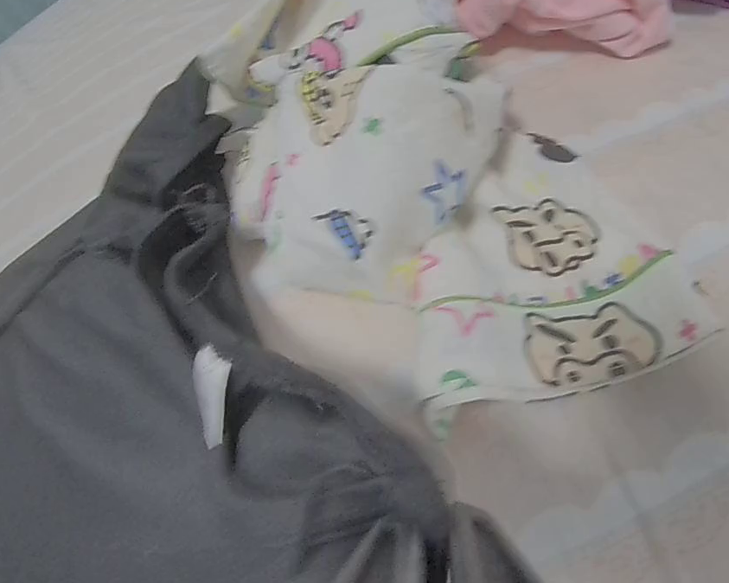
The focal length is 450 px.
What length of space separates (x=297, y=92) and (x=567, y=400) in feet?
0.562

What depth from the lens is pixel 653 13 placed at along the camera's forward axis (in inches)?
7.80

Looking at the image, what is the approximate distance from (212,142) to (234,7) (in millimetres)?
295

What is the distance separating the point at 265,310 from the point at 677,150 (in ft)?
0.725

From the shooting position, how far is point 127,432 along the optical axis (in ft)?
0.625

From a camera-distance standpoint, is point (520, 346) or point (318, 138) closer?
point (520, 346)

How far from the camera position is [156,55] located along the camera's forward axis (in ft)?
1.406

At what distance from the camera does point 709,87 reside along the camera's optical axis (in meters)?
0.195

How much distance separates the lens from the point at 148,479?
6.97 inches

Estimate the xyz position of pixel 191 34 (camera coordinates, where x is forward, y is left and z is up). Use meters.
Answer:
(0.427, 0.190, 0.270)

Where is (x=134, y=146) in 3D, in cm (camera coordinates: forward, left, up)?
(25.6, 14.3, 8.7)

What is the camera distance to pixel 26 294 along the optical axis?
0.867 ft

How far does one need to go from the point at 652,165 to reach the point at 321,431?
7.63 inches

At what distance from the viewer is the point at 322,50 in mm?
184

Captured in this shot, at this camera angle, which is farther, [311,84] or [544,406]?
[311,84]

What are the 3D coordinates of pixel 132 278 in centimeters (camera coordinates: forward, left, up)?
(23.4, 12.7, 0.6)

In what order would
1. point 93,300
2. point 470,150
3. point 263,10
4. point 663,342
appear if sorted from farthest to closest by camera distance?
1. point 93,300
2. point 263,10
3. point 470,150
4. point 663,342

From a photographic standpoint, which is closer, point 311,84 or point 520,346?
point 520,346

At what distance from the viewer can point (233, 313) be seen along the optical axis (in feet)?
0.667

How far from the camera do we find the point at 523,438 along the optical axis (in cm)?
15.4

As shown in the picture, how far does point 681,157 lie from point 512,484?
0.572ft

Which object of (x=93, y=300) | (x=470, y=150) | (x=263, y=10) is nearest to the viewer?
(x=470, y=150)

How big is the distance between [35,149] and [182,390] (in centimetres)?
42.5
